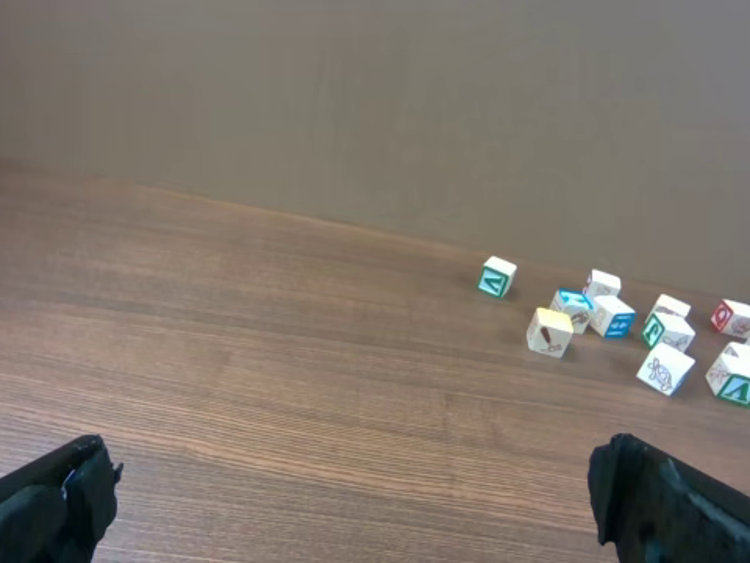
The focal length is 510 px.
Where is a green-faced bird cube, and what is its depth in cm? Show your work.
Pixel: (572, 304)
Edges: (557, 291), (587, 322)
Size in pixels = √((587 - 557)² + (322 - 291)²) = 43 px
Real size ≈ 4.1 cm
Distance from the camera = focal length · real size / size in pixels = 510 · 4.1 / 43 = 48.6 cm
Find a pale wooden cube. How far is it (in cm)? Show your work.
Pixel: (549, 333)
Edges: (528, 325), (569, 339)
Size in pixels = √((569 - 528)² + (339 - 325)²) = 43 px
Real size ≈ 3.6 cm
Distance from the camera = focal length · real size / size in pixels = 510 · 3.6 / 43 = 42.7 cm
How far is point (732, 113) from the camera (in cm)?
53.8
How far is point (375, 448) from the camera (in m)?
0.327
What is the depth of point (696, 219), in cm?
60.1
